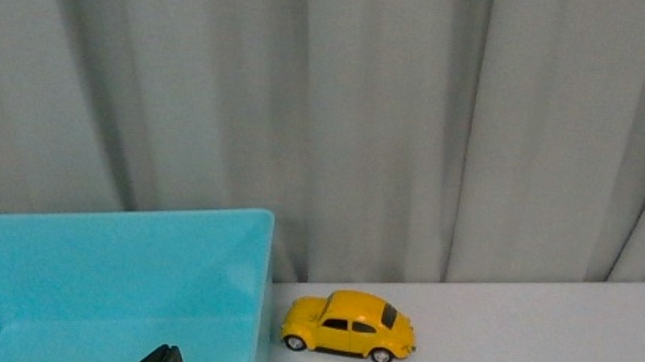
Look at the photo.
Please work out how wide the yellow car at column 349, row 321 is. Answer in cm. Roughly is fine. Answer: 5 centimeters
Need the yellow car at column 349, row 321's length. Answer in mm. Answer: 100 millimeters
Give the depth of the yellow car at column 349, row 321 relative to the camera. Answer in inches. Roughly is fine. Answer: 17 inches
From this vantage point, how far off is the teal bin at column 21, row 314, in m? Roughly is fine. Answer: 0.48 meters
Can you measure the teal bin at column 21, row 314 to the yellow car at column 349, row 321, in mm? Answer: 277 millimeters
